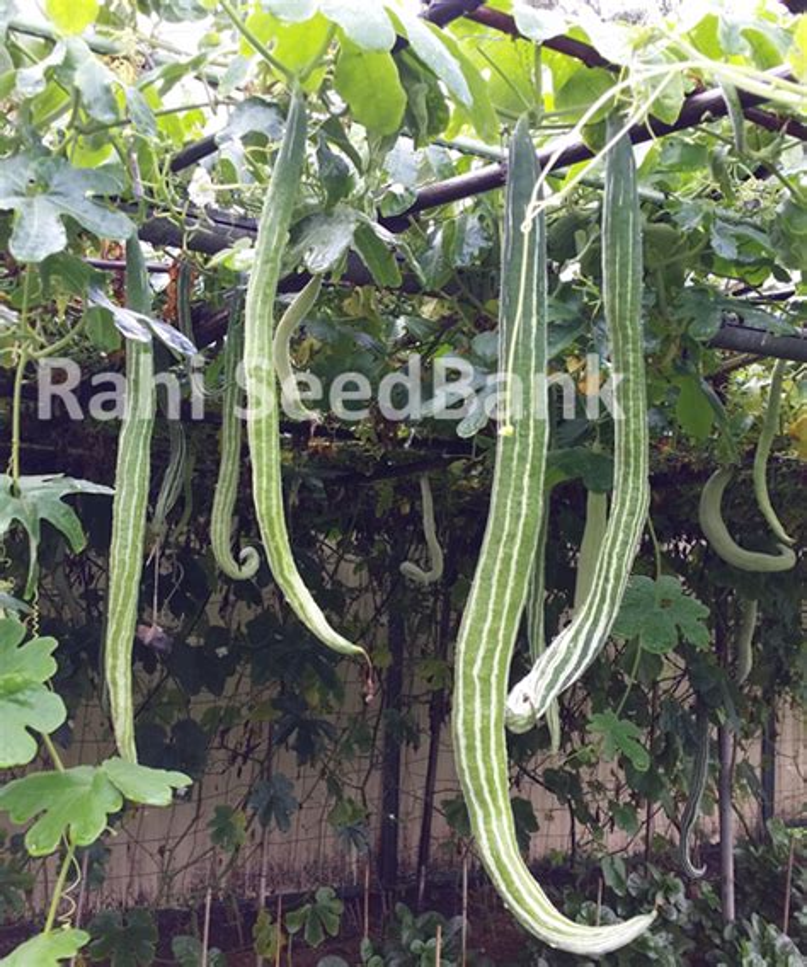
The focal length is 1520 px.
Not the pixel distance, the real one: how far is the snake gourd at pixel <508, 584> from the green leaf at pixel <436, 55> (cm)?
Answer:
46.3 centimeters
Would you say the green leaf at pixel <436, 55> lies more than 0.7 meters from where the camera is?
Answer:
yes
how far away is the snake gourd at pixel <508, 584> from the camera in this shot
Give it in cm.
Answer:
122.0 centimeters
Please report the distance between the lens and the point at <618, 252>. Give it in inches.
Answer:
53.5 inches
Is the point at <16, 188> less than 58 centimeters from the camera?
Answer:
no
